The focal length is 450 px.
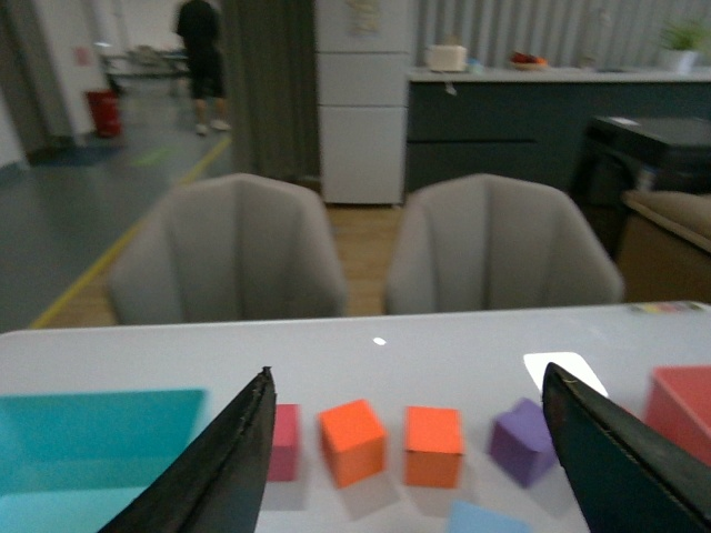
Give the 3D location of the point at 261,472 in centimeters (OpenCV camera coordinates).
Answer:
(-1.9, 4.0, 8.9)

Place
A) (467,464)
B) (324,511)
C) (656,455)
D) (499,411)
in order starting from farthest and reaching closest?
(499,411) > (467,464) > (324,511) > (656,455)

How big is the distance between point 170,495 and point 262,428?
0.025 meters

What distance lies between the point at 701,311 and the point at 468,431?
1.870 feet

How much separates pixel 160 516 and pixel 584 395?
76mm

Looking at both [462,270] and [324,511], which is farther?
[462,270]

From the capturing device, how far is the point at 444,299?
0.973m

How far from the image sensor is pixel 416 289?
0.917m

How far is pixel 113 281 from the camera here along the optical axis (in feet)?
2.899

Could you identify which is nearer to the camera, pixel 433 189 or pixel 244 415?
pixel 244 415

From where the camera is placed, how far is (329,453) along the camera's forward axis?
484 mm

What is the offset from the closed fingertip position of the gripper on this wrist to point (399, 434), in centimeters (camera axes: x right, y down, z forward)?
(4.5, 17.8, 44.3)

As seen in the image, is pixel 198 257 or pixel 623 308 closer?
pixel 623 308

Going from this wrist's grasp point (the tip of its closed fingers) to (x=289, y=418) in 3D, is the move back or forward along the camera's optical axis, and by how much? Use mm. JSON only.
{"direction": "forward", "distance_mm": 388}

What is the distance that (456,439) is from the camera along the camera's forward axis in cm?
46.2

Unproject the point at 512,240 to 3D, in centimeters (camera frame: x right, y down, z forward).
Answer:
(34.2, -7.0, 96.1)

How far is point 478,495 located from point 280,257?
0.611 m

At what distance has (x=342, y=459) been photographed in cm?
45.4

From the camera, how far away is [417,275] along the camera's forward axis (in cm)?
91.8

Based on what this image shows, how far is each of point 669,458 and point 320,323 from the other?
27.97 inches

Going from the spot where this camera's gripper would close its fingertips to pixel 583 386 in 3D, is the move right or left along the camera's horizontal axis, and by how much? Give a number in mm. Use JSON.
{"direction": "right", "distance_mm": 37}

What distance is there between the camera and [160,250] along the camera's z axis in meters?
0.930

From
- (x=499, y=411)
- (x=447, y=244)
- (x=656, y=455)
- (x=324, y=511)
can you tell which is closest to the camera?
(x=656, y=455)

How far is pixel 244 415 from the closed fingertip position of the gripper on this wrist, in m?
0.035

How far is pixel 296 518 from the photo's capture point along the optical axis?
455mm

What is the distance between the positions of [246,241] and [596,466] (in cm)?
92.7

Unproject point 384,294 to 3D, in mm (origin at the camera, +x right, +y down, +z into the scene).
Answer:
(60, 44, 893)
